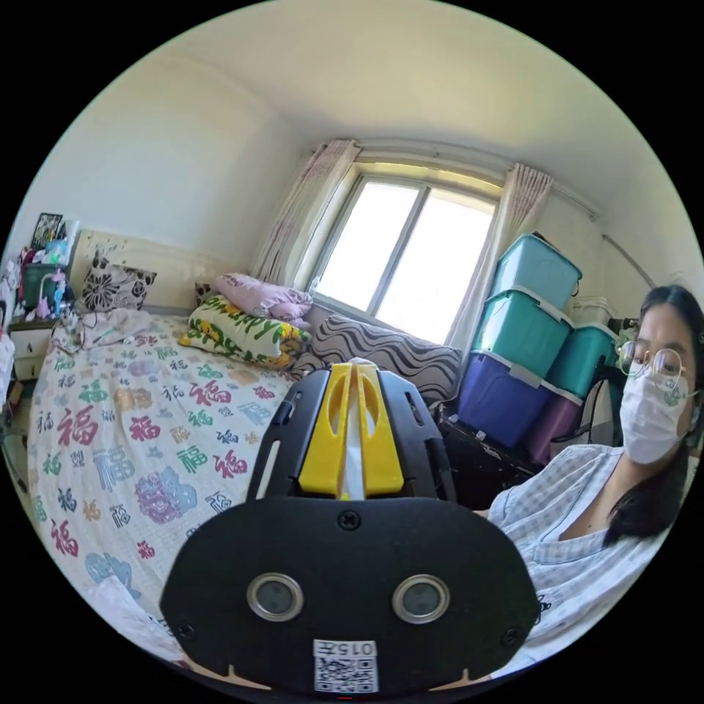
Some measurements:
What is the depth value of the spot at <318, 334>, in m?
1.748 m

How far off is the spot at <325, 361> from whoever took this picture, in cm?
166.8 cm

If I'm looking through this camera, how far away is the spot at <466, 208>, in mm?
1421 mm

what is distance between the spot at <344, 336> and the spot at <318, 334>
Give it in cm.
24.8 cm

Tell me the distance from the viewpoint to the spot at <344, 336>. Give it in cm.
165.7 cm

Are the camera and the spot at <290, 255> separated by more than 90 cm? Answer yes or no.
yes

